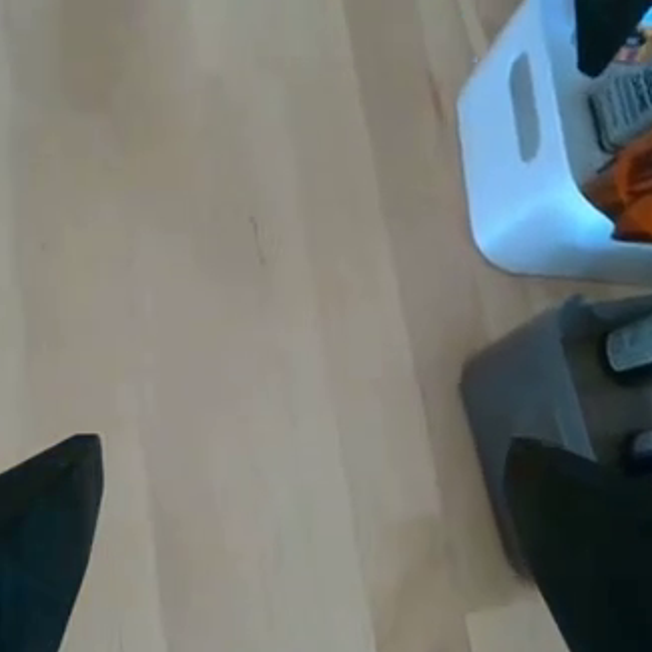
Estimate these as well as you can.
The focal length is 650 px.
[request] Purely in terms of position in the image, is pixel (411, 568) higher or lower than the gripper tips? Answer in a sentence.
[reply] Pixel (411, 568) is lower in the image.
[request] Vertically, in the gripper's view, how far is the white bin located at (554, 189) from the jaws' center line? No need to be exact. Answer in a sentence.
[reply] On the wrist cam picture, the white bin located at (554, 189) is away from where the fingers aim, vertically, by 2 cm up.
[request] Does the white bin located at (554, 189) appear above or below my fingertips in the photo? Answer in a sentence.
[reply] In the photo, the white bin located at (554, 189) is above the fingertips.
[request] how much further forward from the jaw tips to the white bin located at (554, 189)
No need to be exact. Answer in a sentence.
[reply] The white bin located at (554, 189) lies ahead of the gripper tips, along the gripper axis, by 21 cm.
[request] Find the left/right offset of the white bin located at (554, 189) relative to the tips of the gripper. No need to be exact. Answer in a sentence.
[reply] Seen from the wrist camera, the white bin located at (554, 189) is offset from the fingertips by 13 cm right.
